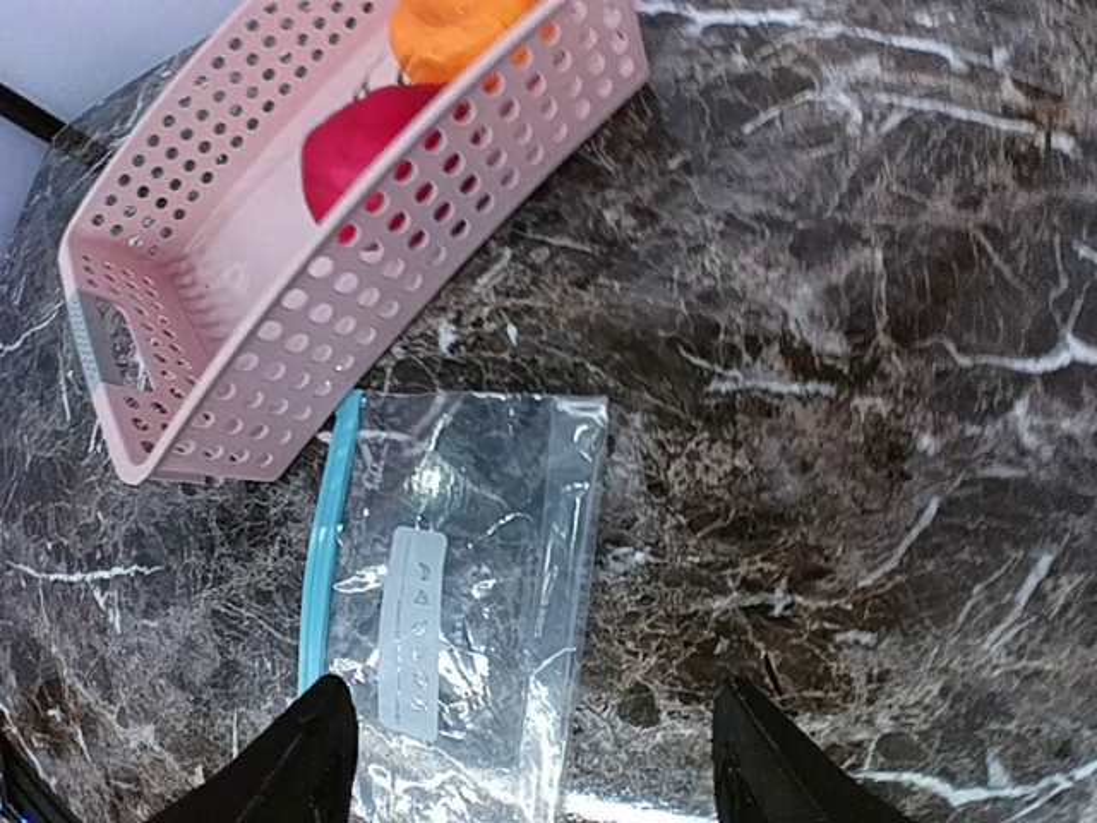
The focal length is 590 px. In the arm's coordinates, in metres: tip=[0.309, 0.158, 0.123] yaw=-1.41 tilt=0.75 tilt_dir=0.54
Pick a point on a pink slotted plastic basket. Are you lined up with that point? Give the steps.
Pink slotted plastic basket: pixel (261, 309)
Spot straight below the gripper: (640, 630)
Gap right in the picture ≈ -0.106 m
Gap up in the picture ≈ 0.105 m
Picture right, in the arm's axes = (cos(yaw), sin(yaw)) = (cos(-1.41), sin(-1.41)) = (0.160, -0.987)
Picture up, in the arm's axes = (-sin(yaw), cos(yaw)) = (0.987, 0.160)
Move = gap right × picture right + gap up × picture up = -0.106 × (0.160, -0.987) + 0.105 × (0.987, 0.160) = (0.087, 0.121) m
New position = tip + move = (0.309, 0.158) + (0.087, 0.121) = (0.396, 0.279) m
Length of the move = √(0.087² + 0.121²) = 0.149 m
Lined up (within 0.02 m)? 0.149 ≥ 0.02, so no
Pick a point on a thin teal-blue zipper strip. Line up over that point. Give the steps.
Thin teal-blue zipper strip: pixel (345, 438)
Spot straight below the gripper: (640, 630)
Gap right in the picture ≈ -0.129 m
Gap up in the picture ≈ 0.079 m
Picture right, in the arm's axes = (cos(yaw), sin(yaw)) = (cos(-1.41), sin(-1.41)) = (0.160, -0.987)
Picture up, in the arm's axes = (-sin(yaw), cos(yaw)) = (0.987, 0.160)
Move = gap right × picture right + gap up × picture up = -0.129 × (0.160, -0.987) + 0.079 × (0.987, 0.160) = (0.057, 0.140) m
New position = tip + move = (0.309, 0.158) + (0.057, 0.140) = (0.366, 0.298) m
Length of the move = √(0.057² + 0.140²) = 0.151 m
Lined up to begin with (within 0.02 m)? 0.151 ≥ 0.02, so no
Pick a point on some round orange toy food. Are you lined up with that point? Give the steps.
Round orange toy food: pixel (439, 35)
Spot straight below the gripper: (640, 630)
Gap right in the picture ≈ -0.063 m
Gap up in the picture ≈ 0.244 m
Picture right, in the arm's axes = (cos(yaw), sin(yaw)) = (cos(-1.41), sin(-1.41)) = (0.160, -0.987)
Picture up, in the arm's axes = (-sin(yaw), cos(yaw)) = (0.987, 0.160)
Move = gap right × picture right + gap up × picture up = -0.063 × (0.160, -0.987) + 0.244 × (0.987, 0.160) = (0.231, 0.101) m
New position = tip + move = (0.309, 0.158) + (0.231, 0.101) = (0.540, 0.259) m
Length of the move = √(0.231² + 0.101²) = 0.252 m
Lined up (within 0.02 m)? 0.252 ≥ 0.02, so no
